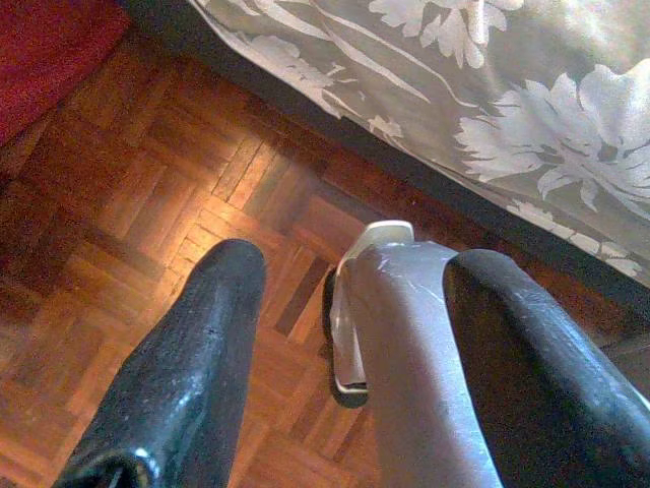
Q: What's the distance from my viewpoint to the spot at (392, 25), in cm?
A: 24.5 cm.
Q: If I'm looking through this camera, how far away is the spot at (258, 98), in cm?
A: 60.3 cm.
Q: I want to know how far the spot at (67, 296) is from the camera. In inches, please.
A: 23.4 in.
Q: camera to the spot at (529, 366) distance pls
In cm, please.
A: 6.4 cm.
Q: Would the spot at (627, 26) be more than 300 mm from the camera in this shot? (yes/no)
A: No.
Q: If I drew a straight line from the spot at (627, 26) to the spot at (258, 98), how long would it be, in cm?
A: 48.6 cm.
